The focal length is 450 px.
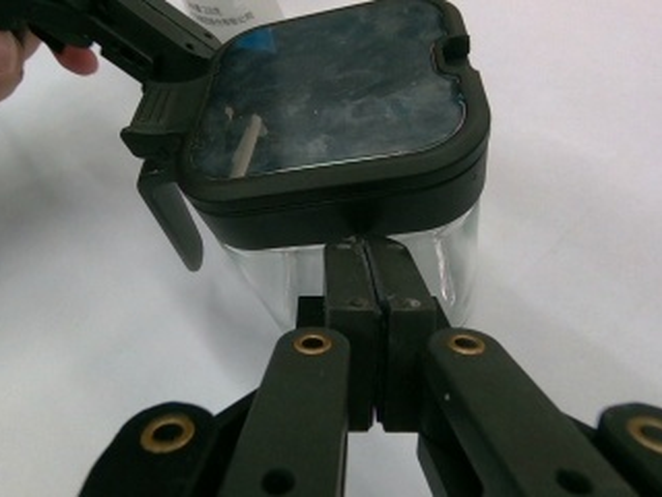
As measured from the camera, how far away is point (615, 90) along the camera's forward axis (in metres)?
0.210

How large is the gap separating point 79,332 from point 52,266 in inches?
1.97

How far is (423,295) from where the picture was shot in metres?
0.079

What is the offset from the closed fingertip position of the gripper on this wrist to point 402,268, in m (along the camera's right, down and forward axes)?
(0.006, -0.003, -0.026)

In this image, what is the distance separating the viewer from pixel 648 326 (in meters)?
0.146

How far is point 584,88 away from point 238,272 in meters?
0.185

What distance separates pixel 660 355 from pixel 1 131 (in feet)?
1.322

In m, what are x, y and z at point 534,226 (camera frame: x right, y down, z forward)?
(0.080, -0.009, 0.177)

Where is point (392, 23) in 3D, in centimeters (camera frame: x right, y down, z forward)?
(1.5, -5.5, 11.1)

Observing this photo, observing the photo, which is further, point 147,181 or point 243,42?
point 147,181

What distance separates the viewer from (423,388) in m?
0.074

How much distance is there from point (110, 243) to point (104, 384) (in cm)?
7.7

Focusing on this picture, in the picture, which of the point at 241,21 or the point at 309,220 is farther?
the point at 241,21

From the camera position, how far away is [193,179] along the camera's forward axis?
9.3cm

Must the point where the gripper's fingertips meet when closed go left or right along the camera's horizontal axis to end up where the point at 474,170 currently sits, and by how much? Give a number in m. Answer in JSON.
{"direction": "right", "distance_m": 0.020}

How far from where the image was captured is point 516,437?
5.1 centimetres

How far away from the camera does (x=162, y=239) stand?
219mm

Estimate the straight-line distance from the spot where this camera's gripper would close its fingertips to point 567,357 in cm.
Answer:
8.2

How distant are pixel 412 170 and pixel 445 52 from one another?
3.3cm

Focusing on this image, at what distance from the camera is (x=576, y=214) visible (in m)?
0.176

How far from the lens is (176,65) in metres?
0.150

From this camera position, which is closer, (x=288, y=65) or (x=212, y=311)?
(x=288, y=65)

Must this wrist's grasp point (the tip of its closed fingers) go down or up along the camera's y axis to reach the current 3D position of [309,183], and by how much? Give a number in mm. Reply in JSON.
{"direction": "up", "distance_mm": 19}

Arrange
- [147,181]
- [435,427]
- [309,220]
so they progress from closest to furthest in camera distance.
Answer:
[435,427] → [309,220] → [147,181]

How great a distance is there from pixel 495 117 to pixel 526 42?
6.3cm

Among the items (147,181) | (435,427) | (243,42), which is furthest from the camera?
(147,181)

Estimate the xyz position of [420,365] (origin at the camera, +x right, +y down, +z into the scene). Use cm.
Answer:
(1.5, 1.9, 7.4)
